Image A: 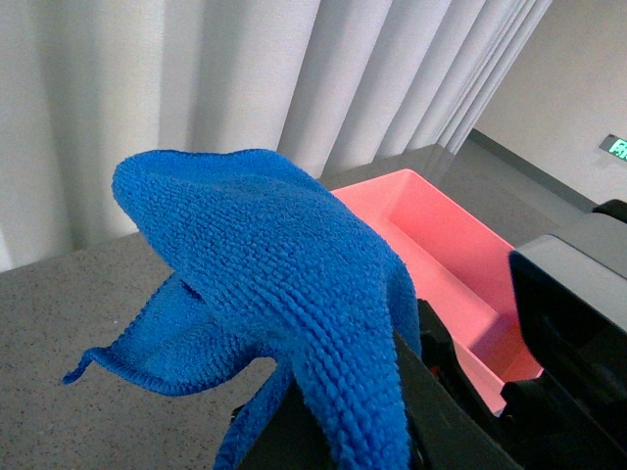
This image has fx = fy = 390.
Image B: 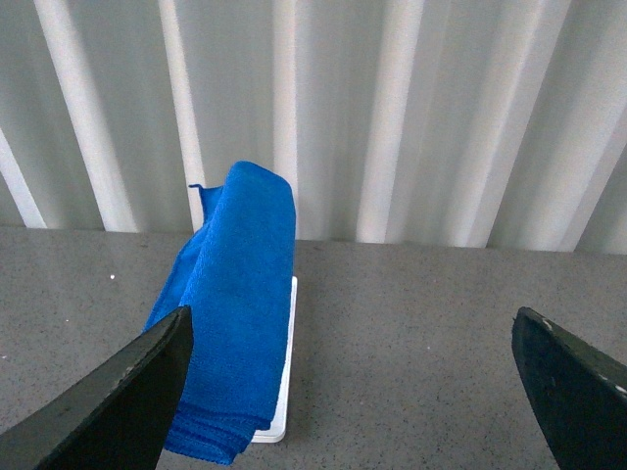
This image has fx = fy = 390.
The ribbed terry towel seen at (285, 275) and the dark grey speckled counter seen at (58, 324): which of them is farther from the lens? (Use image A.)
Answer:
The dark grey speckled counter
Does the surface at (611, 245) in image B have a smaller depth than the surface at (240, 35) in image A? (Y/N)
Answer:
N
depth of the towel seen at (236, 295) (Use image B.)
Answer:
30.9 centimetres
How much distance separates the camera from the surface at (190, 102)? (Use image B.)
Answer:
53.5 centimetres
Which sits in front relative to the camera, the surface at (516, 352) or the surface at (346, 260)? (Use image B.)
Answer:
The surface at (516, 352)
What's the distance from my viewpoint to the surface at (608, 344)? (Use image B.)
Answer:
50.0 centimetres
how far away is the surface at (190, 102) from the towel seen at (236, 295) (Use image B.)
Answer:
34.2 centimetres
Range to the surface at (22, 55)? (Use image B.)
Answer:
54.9 centimetres
